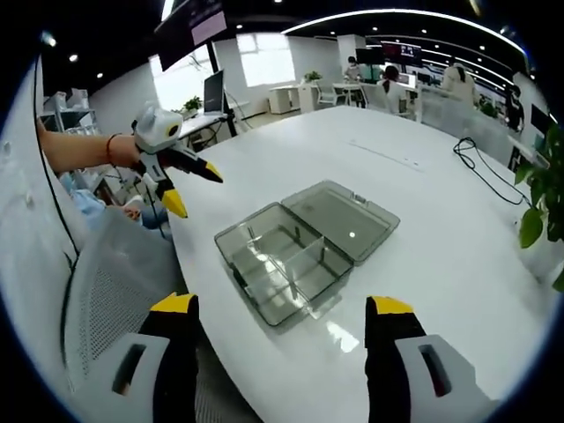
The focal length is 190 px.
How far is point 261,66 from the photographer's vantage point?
3807 millimetres

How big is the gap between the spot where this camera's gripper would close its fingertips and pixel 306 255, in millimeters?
96

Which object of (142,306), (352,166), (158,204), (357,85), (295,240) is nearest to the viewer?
(142,306)

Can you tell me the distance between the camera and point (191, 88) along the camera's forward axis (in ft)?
10.917

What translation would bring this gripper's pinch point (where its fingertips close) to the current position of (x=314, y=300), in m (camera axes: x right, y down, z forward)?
(0.027, 0.023, 0.044)

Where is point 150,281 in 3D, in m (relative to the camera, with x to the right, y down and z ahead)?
(-0.202, 0.101, 0.218)

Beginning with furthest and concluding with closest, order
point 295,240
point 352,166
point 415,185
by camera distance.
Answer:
point 352,166
point 415,185
point 295,240

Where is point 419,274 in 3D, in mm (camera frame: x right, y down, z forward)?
(189, 82, 199)

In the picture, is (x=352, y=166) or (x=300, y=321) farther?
(x=352, y=166)

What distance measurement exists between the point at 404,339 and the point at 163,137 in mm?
360

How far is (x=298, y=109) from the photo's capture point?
4359mm

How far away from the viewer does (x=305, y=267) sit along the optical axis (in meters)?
0.238

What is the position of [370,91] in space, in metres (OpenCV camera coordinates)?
(0.980, -1.388, 1.574)

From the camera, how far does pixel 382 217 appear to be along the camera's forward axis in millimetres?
259

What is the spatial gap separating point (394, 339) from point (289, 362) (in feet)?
0.421

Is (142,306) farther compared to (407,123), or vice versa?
(407,123)

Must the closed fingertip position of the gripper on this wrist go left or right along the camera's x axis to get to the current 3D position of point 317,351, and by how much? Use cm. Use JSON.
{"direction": "right", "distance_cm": 3.4}

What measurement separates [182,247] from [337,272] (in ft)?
0.897

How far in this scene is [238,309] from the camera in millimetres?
213

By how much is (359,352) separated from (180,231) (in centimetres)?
37.8

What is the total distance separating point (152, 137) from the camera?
0.214 meters

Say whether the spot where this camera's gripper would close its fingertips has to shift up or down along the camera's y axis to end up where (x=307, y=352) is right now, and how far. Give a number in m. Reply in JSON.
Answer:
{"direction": "down", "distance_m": 0.087}

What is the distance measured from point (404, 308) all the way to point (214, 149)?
0.797 m

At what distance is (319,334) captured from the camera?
0.176 meters

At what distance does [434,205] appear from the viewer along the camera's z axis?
0.284 meters

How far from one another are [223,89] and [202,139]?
2877 millimetres
